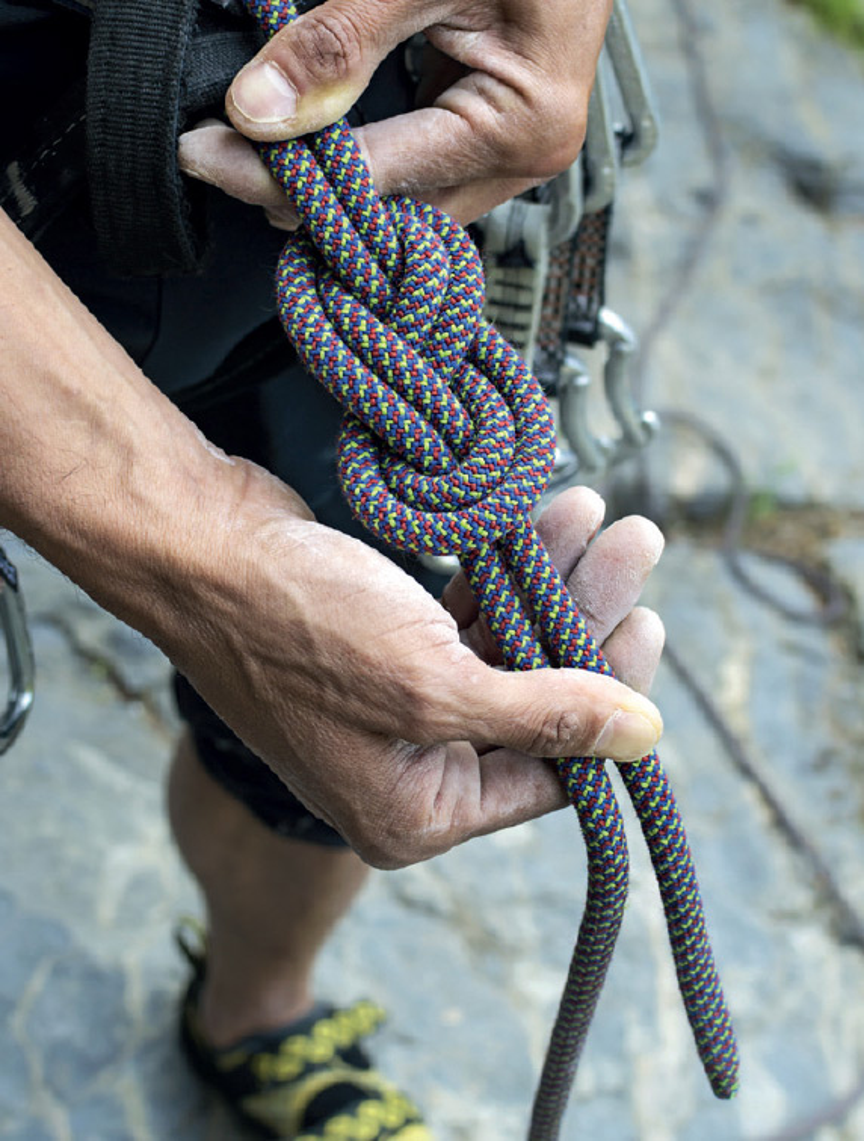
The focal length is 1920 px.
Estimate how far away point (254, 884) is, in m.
1.296
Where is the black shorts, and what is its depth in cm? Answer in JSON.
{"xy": [237, 414], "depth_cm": 105.4}
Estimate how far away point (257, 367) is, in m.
1.034
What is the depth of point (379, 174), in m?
0.900
